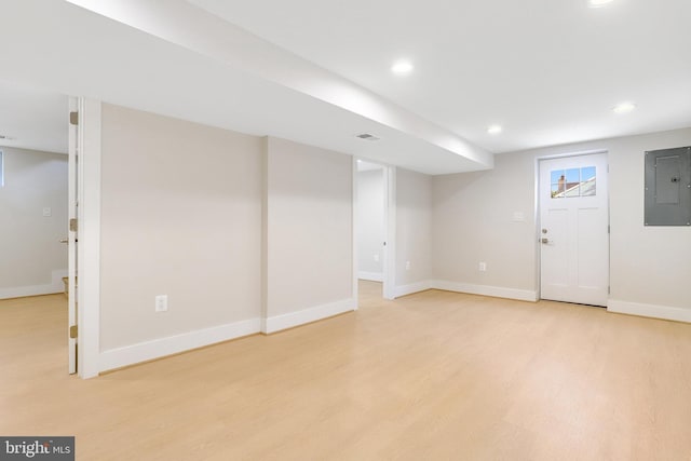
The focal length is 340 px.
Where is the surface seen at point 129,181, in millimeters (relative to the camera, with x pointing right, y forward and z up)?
(-1696, 2656, 381)

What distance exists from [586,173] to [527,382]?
142 inches

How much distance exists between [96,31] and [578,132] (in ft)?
15.4

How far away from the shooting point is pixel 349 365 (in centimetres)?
271

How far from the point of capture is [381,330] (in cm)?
361

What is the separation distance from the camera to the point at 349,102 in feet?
8.77

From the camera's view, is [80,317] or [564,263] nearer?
[80,317]

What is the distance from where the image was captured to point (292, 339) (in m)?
3.30

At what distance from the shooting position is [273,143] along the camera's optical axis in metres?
3.50

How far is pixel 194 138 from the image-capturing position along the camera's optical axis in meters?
3.02

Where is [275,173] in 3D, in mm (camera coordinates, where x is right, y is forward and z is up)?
(-721, 3512, 593)

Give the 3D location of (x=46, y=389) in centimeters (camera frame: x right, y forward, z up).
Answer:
(-199, 227, -106)

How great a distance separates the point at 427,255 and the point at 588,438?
13.9 feet

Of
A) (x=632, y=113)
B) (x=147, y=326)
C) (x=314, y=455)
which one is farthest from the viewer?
(x=632, y=113)

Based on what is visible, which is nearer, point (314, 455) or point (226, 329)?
point (314, 455)

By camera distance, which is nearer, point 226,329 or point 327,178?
point 226,329

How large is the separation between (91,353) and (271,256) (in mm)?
1615

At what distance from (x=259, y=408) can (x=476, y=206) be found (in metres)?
4.68

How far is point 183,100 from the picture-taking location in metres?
2.50

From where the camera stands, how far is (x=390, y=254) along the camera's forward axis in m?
5.11

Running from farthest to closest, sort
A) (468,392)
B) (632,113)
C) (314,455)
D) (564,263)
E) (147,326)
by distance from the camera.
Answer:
1. (564,263)
2. (632,113)
3. (147,326)
4. (468,392)
5. (314,455)

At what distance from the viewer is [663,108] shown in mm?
3281

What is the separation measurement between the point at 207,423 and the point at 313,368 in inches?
36.0
